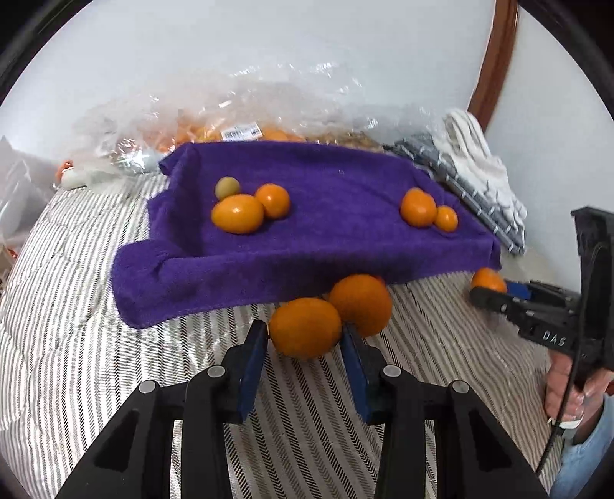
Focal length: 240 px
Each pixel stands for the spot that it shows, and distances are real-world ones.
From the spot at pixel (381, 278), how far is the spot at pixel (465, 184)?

30.6 cm

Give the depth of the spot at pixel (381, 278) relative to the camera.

17.1 cm

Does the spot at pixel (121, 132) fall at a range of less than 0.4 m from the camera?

yep

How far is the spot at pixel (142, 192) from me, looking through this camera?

21.4 cm

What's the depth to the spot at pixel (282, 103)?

31.7 cm

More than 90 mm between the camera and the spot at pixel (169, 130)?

yep

